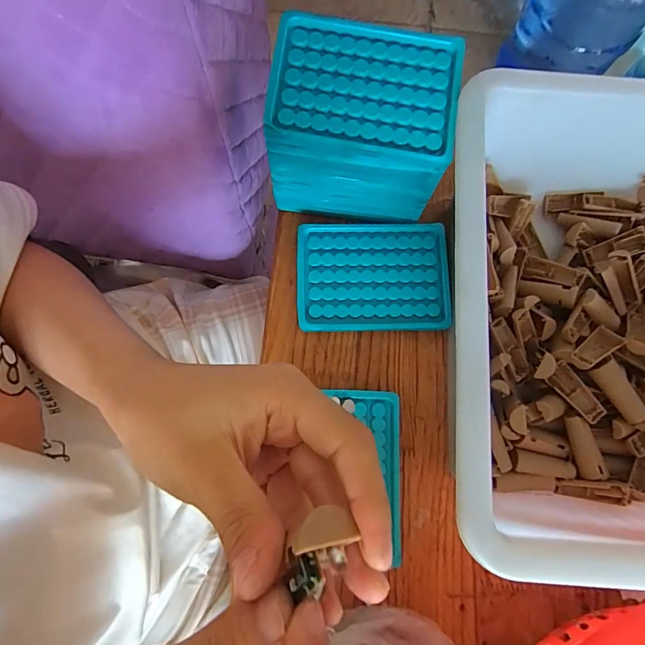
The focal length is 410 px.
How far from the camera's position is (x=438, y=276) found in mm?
369

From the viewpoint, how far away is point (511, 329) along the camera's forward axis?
32.9 centimetres

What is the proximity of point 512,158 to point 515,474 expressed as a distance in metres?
0.252

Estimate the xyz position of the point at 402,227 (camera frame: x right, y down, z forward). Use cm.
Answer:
(7.3, -8.6, 37.5)

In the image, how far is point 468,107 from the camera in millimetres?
282

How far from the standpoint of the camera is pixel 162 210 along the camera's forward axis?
1.227 feet

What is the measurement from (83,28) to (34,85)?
64mm

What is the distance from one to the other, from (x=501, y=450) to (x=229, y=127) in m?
0.323

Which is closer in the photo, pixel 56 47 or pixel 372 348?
pixel 56 47

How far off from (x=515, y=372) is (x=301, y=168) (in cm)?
23.1

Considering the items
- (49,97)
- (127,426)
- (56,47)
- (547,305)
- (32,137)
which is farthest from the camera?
(547,305)

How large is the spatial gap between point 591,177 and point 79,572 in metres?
0.492

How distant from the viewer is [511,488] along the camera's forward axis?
315 millimetres

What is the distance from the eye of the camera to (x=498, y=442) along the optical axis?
30.8 centimetres

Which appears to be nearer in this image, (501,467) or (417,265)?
(501,467)

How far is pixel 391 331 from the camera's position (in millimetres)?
368

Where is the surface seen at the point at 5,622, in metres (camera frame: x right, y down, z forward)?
(-0.166, 0.157, 0.217)

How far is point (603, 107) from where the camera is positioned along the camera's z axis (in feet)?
0.985

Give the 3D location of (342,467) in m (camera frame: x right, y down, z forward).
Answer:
(0.006, 0.045, 0.130)

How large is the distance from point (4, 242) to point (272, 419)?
0.711 feet

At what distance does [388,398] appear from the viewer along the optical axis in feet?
1.131

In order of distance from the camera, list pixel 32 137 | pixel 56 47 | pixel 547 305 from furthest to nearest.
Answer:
pixel 547 305, pixel 32 137, pixel 56 47

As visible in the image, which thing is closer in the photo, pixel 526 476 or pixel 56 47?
pixel 56 47
